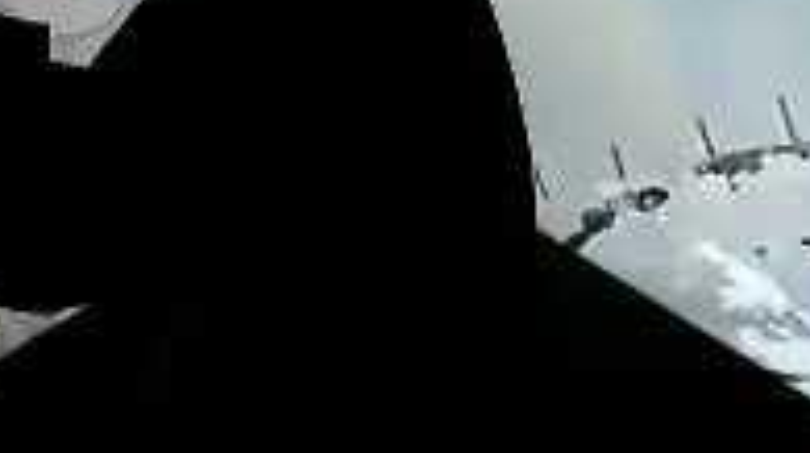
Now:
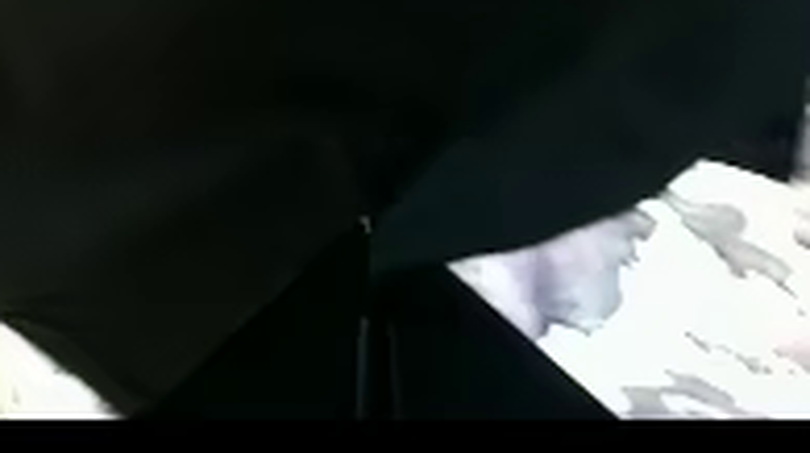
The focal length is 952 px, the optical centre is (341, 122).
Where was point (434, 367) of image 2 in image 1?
on the gripper
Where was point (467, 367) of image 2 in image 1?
on the gripper
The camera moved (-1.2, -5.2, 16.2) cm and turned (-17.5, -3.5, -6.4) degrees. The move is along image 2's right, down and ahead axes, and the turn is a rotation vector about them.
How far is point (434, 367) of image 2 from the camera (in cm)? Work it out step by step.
In image 1: it moves with the camera, so can't triangulate
Depth ≈ 13.4 cm
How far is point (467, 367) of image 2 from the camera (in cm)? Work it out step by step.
In image 1: it moves with the camera, so can't triangulate
Depth ≈ 13.4 cm
